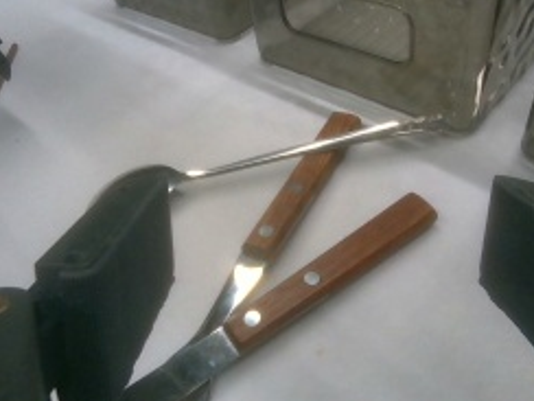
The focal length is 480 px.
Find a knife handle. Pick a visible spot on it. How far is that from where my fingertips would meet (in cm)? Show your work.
Where the fingertips would meet: at (321, 198), depth ≈ 11.2 cm
Knife handle: at (257, 321), depth ≈ 17.0 cm
Forward = object depth − fingertip depth = 17.0 − 11.2 = 5.8 cm
Right of the fingertips ≈ -1.8 cm
Down from the fingertips ≈ 4.7 cm
Straight-line distance = √(forward² + right² + down²) = √(5.8² + (-1.8)² + 4.7²) = 7.7 cm
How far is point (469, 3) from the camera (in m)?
0.192
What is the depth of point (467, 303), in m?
0.178
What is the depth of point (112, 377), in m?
0.071
